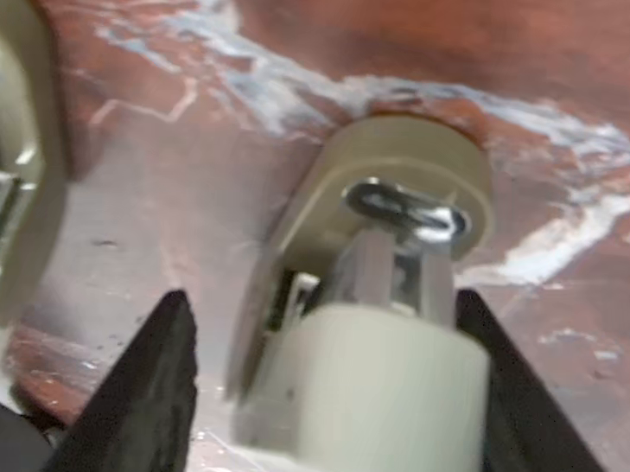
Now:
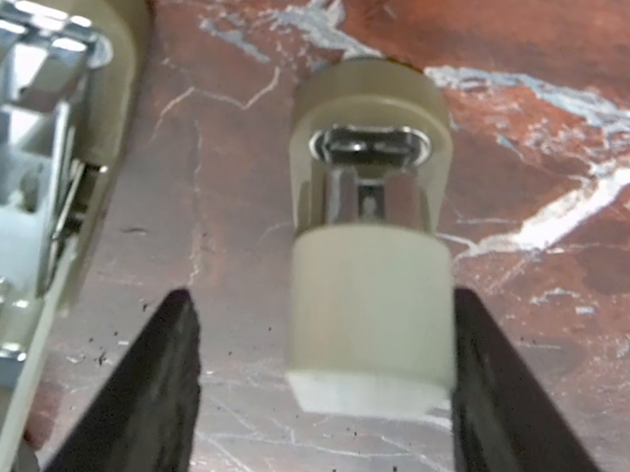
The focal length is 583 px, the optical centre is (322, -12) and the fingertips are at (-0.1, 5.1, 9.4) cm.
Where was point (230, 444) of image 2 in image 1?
[260, 461]
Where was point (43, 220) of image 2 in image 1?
out of view
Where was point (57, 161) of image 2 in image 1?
out of view
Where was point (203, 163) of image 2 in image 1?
[149, 178]
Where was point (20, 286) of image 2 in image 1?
out of view
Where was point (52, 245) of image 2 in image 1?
out of view
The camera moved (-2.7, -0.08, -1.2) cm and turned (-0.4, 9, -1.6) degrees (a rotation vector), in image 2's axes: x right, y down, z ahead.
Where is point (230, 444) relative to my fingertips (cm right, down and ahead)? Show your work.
In image 1: (260, 461)
Lens distortion: small
With the camera's turn undone = (260, 461) rotated by (0.4, -9, 1.6) degrees = (152, 466)
Shift in x = 152 − 230 = -78 px
Pixels from centre = 152 − 322 = -170 px
Depth = (focal length × move right − pixels from centre × move ahead) ÷ shift = (583 × (-2.7) − (-170) × (-1.2)) ÷ (-78) = (-1574.1 − 204) ÷ (-78) = -1778.1 ÷ (-78) = 22.8 cm
Right of the camera ≈ -3.6 cm
Down from the camera ≈ 16.7 cm
Offset = (right, down, depth) − fingertips = (-3.6, 16.7, 22.8) − (-0.1, 5.1, 9.4) = (-3.5, 11.6, 13.4) cm
Between the fingers? no
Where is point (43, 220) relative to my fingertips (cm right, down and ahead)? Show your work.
In image 1: out of view, so can't triangulate
Depth by eye ≈ 9.3 cm
Right of the camera ≈ -4.5 cm
Down from the camera ≈ 3.5 cm
Offset = (right, down, depth) − fingertips = (-4.5, 3.5, 9.3) − (-0.1, 5.1, 9.4) = (-4.4, -1.6, -0.1) cm
Between the fingers? maybe
